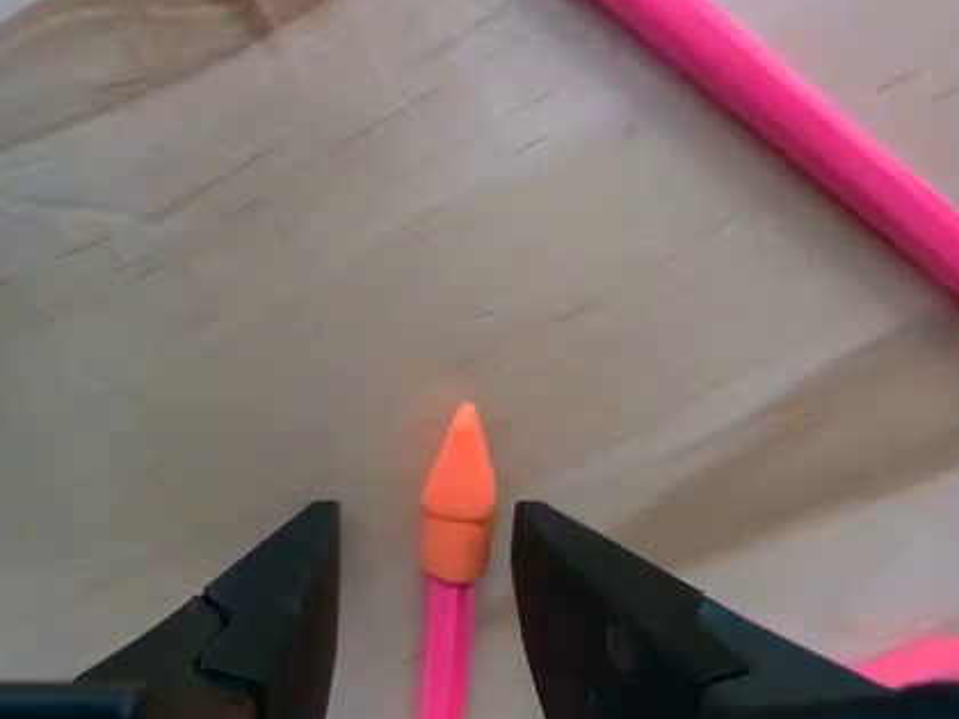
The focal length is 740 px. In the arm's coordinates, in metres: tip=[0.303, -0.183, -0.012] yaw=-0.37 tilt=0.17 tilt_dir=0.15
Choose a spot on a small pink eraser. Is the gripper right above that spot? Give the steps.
Small pink eraser: at (941, 656)
Going straight down, the gripper lands at: (438, 539)
Gap right in the image ~ 0.091 m
Gap up in the image ~ -0.029 m
Image right, in the arm's axes = (cos(yaw), sin(yaw)) = (cos(-0.37), sin(-0.37)) = (0.932, -0.362)
Image up, in the arm's axes = (-sin(yaw), cos(yaw)) = (0.362, 0.932)
Move = gap right * image right + gap up * image up = 0.091 * (0.932, -0.362) + (-0.029) * (0.362, 0.932) = (0.074, -0.060) m
New position = tip + move = (0.303, -0.183) + (0.074, -0.060) = (0.377, -0.243) m
Distance to move = sqrt(0.074**2 + (-0.060)**2) = 0.095 m
Lined up (within 0.02 m)? 0.095 >= 0.02, so no
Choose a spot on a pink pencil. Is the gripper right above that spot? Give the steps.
Pink pencil: at (713, 49)
Going straight down, the gripper lands at: (438, 539)
Gap right in the image ~ 0.034 m
Gap up in the image ~ 0.067 m
Image right, in the arm's axes = (cos(yaw), sin(yaw)) = (cos(-0.37), sin(-0.37)) = (0.932, -0.362)
Image up, in the arm's axes = (-sin(yaw), cos(yaw)) = (0.362, 0.932)
Move = gap right * image right + gap up * image up = 0.034 * (0.932, -0.362) + 0.067 * (0.362, 0.932) = (0.056, 0.050) m
New position = tip + move = (0.303, -0.183) + (0.056, 0.050) = (0.359, -0.133) m
Distance to move = sqrt(0.056**2 + 0.050**2) = 0.075 m
Lined up (within 0.02 m)? 0.075 >= 0.02, so no
